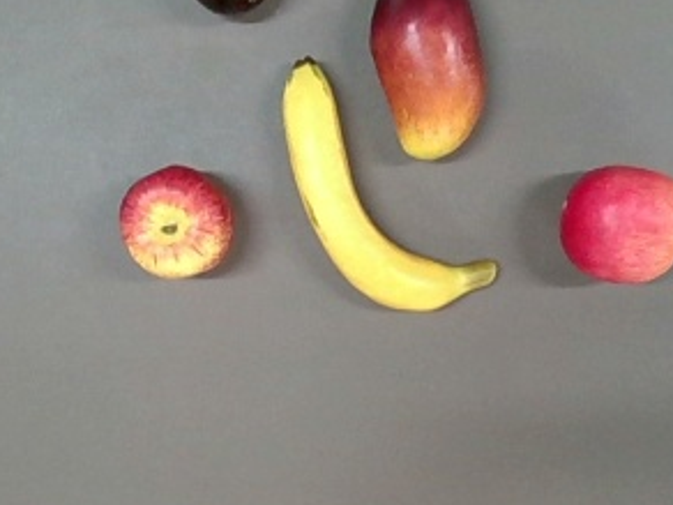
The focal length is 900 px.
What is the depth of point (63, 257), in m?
0.64
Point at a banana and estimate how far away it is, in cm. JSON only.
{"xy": [337, 208], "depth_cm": 58.0}
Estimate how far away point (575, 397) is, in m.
0.63
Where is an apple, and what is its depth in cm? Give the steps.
Pixel: (178, 222)
Edges: (121, 222), (233, 222)
Apparent span = 233 - 121 = 112 px
True span ≈ 7.2 cm
Depth = focal length × true span / apparent span = 900 × 7.2 / 112 = 57.9 cm
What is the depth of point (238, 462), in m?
0.66
